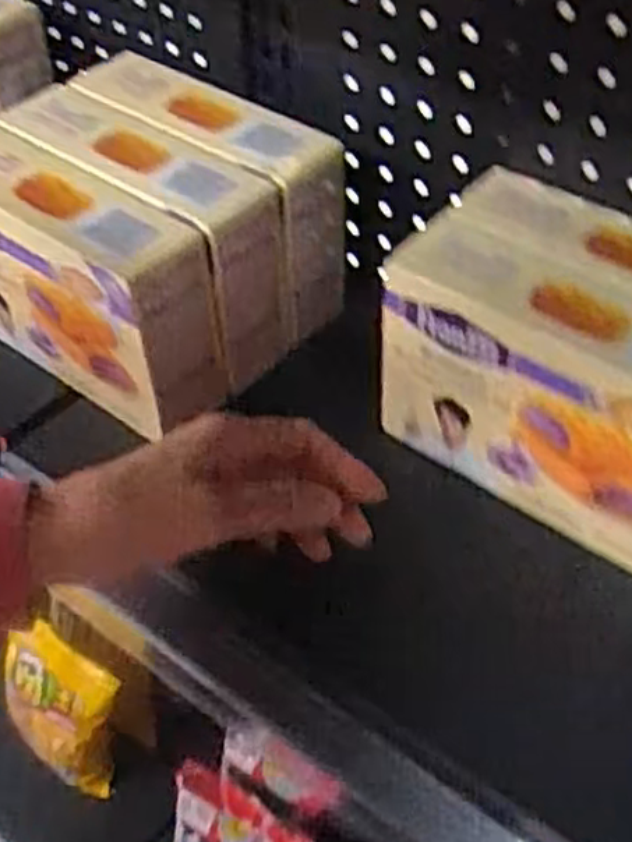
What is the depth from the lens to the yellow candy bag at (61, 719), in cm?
96.3
